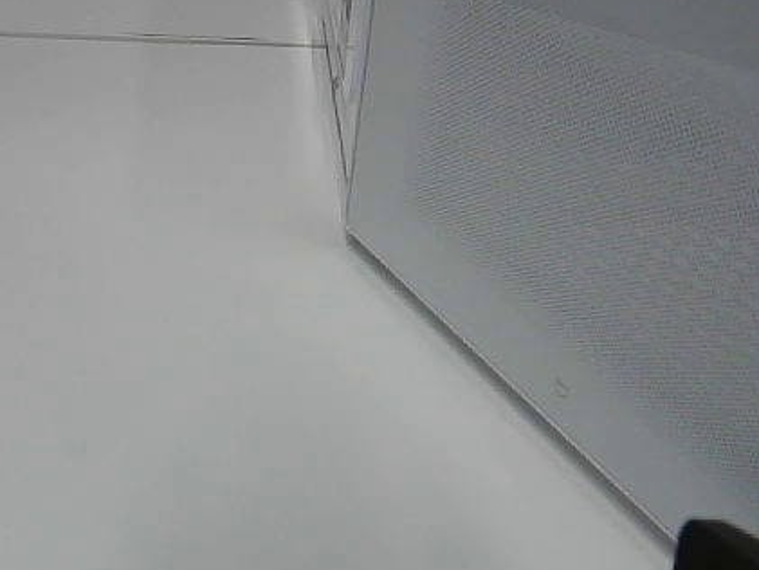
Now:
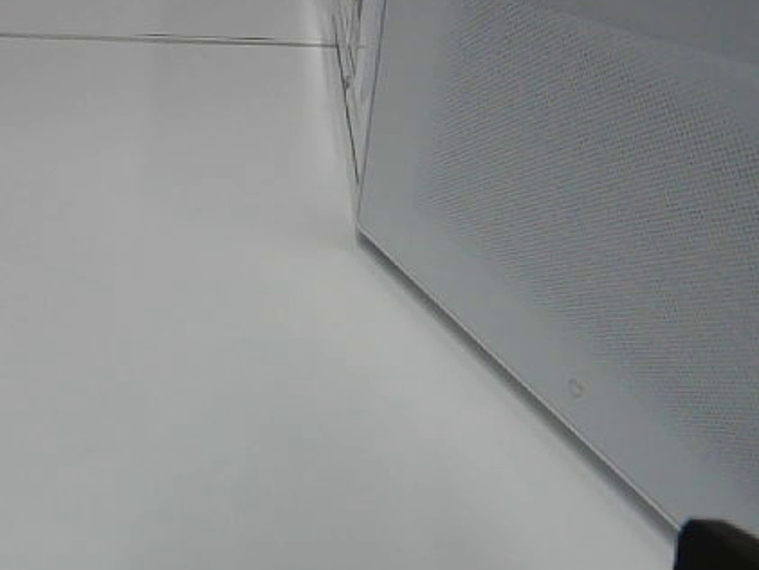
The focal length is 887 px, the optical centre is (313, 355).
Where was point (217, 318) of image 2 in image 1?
[205, 319]
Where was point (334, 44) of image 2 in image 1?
[323, 44]
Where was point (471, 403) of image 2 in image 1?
[459, 404]
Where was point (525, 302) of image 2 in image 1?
[513, 303]
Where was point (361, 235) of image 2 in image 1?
[350, 236]
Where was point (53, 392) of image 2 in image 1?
[39, 393]
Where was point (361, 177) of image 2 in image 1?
[350, 178]
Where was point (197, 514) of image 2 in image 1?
[184, 516]
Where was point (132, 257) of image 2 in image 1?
[120, 257]
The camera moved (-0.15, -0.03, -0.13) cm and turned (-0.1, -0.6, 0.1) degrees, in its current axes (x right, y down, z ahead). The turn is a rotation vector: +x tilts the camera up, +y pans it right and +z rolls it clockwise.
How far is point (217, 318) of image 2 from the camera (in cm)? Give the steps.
Same point in image 1: (205, 319)
Lens distortion: small
Without the rotation = (205, 319) rotated by (0.1, 0.6, -0.1) degrees = (214, 318)
Shift in x = 214 - 217 = -3 px, too small to triangulate
Depth: about 47.2 cm
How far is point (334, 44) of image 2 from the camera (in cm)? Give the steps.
Same point in image 1: (323, 44)
Lens distortion: small
Without the rotation = (323, 44) rotated by (0.1, 0.6, -0.1) degrees = (332, 42)
Shift in x = 332 - 334 = -2 px, too small to triangulate
Depth: about 66.3 cm
